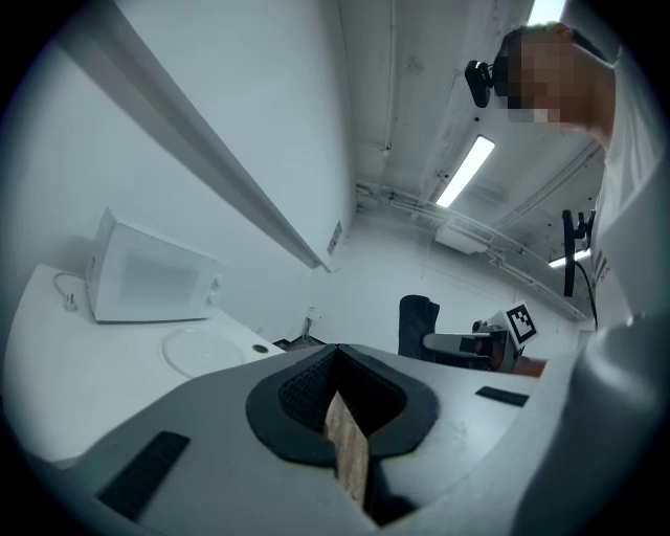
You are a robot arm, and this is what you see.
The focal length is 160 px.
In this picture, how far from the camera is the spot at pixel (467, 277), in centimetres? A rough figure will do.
about 280 centimetres
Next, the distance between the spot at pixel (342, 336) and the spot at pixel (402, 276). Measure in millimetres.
about 1651 millimetres
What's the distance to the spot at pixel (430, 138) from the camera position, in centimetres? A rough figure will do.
about 153 centimetres
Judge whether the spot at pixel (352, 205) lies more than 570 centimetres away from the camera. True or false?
false
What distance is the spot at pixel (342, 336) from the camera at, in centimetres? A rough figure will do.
about 286 centimetres
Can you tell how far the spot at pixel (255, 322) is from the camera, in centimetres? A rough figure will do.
about 151 centimetres
